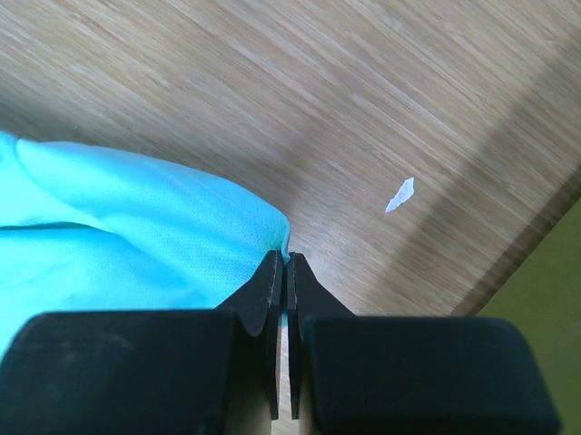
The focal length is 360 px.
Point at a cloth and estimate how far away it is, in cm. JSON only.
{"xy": [107, 228], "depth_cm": 19.5}
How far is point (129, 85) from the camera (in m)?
0.221
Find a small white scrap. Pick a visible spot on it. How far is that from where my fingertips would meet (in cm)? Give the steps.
Where the fingertips would meet: pixel (285, 260), depth: about 14.9 cm
Small white scrap: pixel (404, 194), depth: about 24.5 cm
Forward = object depth - fingertip depth = 24.5 - 14.9 = 9.6 cm
Right of the fingertips: about 8.0 cm
Down from the fingertips: about -3.4 cm
Total distance = sqrt(forward^2 + right^2 + down^2) = sqrt(9.6^2 + 8.0^2 + (-3.4)^2) = 13.0 cm
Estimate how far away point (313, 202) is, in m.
0.242
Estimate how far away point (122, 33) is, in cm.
21.5
